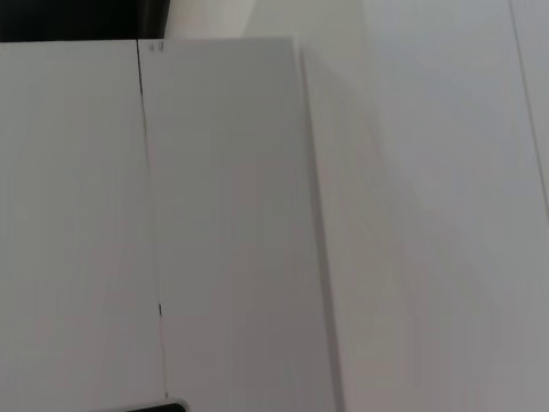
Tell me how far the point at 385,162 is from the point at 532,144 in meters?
0.360

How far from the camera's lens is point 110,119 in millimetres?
1479

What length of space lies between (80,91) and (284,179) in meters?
0.469

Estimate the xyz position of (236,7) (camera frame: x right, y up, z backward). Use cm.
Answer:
(-10.8, 57.4, -202.6)

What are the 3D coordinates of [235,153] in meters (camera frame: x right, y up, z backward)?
(-0.084, 0.113, -1.493)

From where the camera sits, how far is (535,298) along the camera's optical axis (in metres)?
0.763

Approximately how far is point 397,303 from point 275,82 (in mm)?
625

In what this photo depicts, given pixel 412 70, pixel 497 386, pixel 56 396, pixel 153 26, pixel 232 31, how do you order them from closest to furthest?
pixel 497 386 → pixel 412 70 → pixel 56 396 → pixel 232 31 → pixel 153 26

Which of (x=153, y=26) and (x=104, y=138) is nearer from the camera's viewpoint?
(x=104, y=138)

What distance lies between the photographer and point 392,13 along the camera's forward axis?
3.393ft

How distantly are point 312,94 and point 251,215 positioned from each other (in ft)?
0.949

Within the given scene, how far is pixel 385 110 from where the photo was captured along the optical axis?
1077mm

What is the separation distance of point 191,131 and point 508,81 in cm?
83.8

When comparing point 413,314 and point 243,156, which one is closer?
point 413,314

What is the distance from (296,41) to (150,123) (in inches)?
14.63

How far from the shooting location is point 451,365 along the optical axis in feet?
3.126

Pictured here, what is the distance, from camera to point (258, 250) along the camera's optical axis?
1.459 metres

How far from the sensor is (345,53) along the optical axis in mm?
1287

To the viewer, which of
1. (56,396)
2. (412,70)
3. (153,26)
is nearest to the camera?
(412,70)

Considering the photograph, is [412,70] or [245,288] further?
[245,288]

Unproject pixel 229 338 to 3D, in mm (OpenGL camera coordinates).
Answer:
(-92, -274, -1422)

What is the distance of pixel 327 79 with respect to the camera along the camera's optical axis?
4.555 feet

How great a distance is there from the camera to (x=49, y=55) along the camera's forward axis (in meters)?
1.491
